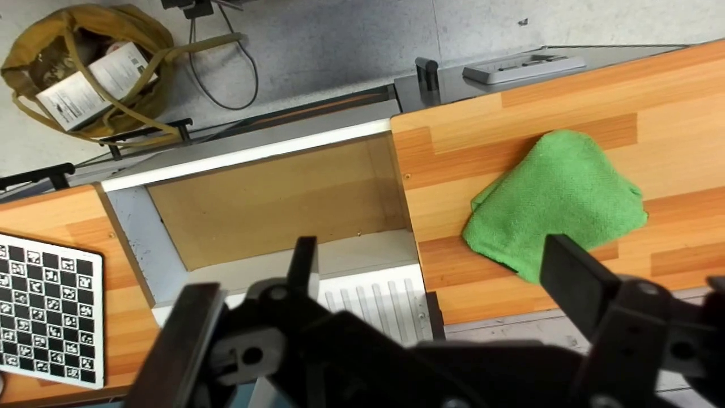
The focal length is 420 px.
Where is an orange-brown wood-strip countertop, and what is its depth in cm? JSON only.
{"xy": [679, 148], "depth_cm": 38.9}
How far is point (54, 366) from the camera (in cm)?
54.5
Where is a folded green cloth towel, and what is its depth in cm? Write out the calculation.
Position in the image: (558, 199)
Opposite edges: (500, 263), (610, 165)
Apparent size = sqrt((610 - 500)**2 + (263 - 165)**2) = 147 px
True size ~ 13.6 cm
Distance = focal length * true size / apparent size = 420 * 13.6 / 147 = 38.9 cm
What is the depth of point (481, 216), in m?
0.413
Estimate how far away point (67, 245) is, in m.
0.484
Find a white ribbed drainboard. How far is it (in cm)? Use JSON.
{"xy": [391, 306], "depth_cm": 47.5}
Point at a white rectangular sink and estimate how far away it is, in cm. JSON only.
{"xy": [283, 199], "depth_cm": 53.7}
